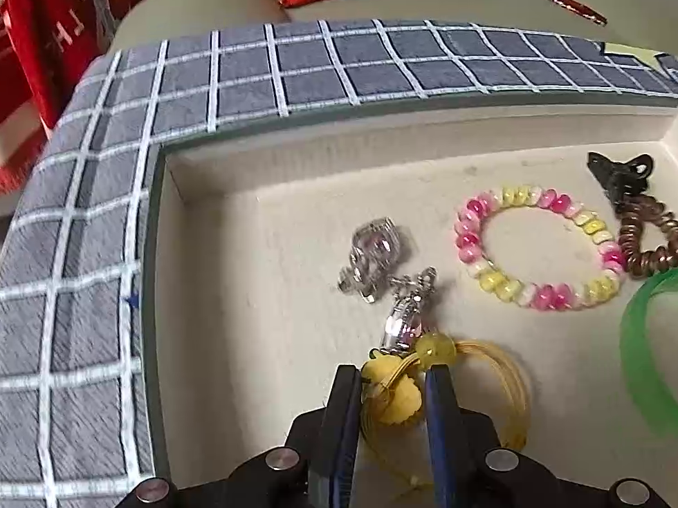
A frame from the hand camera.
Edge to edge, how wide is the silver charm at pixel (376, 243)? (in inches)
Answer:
0.6 inches
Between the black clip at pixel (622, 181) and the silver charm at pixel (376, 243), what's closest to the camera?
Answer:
the silver charm
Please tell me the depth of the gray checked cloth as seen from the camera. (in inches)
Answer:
4.3 inches
